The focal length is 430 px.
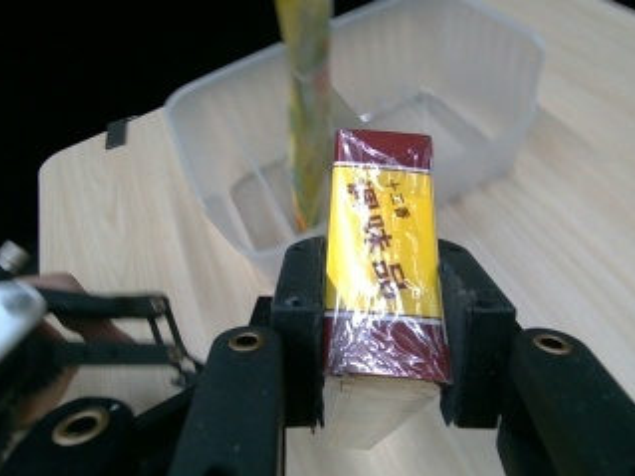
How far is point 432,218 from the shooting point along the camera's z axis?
0.313 ft

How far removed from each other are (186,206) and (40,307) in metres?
0.232

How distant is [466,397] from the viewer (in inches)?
3.02

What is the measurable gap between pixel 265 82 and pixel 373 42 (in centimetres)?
9.5

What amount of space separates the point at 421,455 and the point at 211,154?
26.3 centimetres

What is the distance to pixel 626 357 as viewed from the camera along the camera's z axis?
233 mm

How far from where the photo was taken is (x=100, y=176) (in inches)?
16.86

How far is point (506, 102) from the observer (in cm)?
31.9

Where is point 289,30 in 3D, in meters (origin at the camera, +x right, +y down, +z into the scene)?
(-0.012, -0.086, 0.180)

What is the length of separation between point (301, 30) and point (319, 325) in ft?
0.493

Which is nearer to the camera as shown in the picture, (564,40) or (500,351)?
(500,351)

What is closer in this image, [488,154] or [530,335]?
[530,335]

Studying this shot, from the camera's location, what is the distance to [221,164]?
366mm

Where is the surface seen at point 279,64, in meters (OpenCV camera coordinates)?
(-0.029, -0.134, 0.336)

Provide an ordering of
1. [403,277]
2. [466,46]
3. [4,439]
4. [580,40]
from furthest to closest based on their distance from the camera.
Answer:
[580,40], [466,46], [4,439], [403,277]

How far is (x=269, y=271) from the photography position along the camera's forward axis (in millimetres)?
290

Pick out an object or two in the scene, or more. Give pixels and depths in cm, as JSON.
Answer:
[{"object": "thin strip", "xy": [307, 110], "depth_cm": 21.9}, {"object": "yellow-and-red box", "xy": [381, 265], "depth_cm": 8.9}]

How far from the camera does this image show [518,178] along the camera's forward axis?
32.2cm
